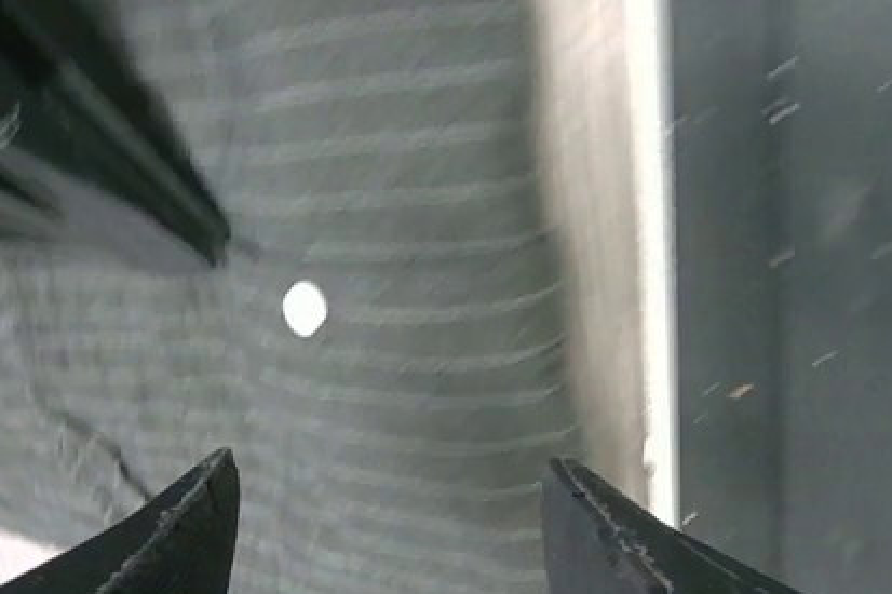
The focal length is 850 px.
the white button at (303, 307) left or right of hand: left
fingers to the white button at (303, 307) forward along the gripper's axis (millimeters): 66
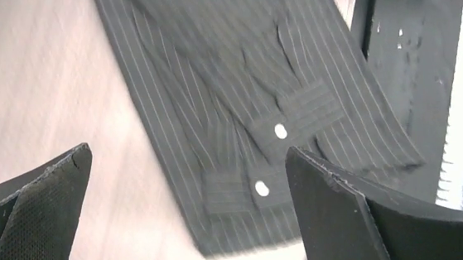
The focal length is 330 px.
the buttoned cuffs at (281, 130) left or right of hand: right
fingers to the buttoned cuffs at (281, 130) forward along the gripper's axis (millimeters): 147
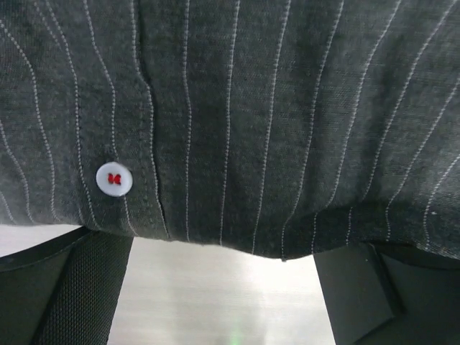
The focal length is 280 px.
the white button at (115, 179) left or right of hand: left
